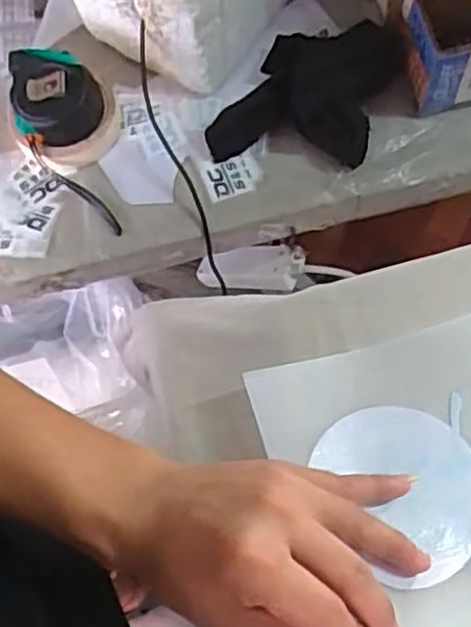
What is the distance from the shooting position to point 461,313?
408mm

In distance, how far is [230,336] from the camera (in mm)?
424

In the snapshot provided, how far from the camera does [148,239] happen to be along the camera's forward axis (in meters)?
0.59

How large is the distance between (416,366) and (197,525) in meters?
0.17

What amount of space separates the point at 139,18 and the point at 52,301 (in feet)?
1.40

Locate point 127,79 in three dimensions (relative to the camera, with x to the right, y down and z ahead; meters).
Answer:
(-0.098, -0.213, 0.661)

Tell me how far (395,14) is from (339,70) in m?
0.07

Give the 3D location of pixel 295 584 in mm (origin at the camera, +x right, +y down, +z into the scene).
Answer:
(25, 113, 281)

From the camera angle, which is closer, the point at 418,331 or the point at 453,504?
the point at 453,504

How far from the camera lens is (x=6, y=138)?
25.44 inches

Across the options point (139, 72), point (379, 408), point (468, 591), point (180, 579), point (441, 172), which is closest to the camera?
point (180, 579)

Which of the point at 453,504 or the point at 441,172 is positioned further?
the point at 441,172

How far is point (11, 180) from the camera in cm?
62.8

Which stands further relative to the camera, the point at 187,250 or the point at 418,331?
the point at 187,250

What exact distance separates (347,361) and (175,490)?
0.14 metres

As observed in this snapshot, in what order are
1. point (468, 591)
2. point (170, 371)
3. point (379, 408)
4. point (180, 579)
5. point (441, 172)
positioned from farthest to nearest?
point (441, 172), point (170, 371), point (379, 408), point (468, 591), point (180, 579)

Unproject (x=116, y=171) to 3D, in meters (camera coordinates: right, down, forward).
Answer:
(-0.103, -0.123, 0.624)

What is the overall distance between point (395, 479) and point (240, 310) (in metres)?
0.14

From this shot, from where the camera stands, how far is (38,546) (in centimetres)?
41.6

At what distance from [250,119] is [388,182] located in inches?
5.16

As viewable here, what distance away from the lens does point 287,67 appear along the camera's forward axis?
62.0cm

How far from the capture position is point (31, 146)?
2.026 feet

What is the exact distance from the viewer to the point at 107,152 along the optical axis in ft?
2.07
